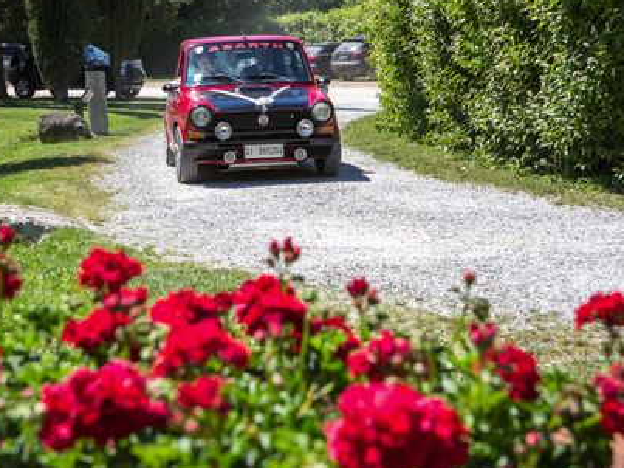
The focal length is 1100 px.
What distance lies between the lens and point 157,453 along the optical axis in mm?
2022

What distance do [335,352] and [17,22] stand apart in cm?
3345

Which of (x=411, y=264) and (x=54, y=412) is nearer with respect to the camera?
(x=54, y=412)

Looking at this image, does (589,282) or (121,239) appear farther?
(121,239)

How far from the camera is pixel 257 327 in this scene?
266cm

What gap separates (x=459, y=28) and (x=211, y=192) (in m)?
4.37

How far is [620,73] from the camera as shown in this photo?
11.5m

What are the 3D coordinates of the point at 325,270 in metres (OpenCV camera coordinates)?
(0.10, 0.27, 8.13)

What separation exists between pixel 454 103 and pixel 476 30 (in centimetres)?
154

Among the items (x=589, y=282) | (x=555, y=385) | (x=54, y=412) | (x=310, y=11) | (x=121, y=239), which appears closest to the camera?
(x=54, y=412)

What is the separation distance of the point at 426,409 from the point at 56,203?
10415mm

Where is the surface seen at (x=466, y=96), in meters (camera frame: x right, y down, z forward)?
(2.07, -1.84, 14.69)

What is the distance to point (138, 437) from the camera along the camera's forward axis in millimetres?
2181

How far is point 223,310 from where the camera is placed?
2779 millimetres

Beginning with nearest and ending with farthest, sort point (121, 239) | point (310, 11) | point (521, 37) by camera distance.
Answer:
point (121, 239), point (521, 37), point (310, 11)

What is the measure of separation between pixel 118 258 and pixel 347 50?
124 ft

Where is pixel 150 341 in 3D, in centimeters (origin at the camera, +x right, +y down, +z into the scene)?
(-39, 26, 265)

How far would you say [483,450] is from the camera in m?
2.22

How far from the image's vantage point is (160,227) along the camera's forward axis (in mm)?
10383

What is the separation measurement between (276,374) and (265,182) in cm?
1103

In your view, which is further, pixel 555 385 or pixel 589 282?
pixel 589 282

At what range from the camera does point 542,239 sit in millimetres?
9314

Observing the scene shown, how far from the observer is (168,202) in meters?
12.0
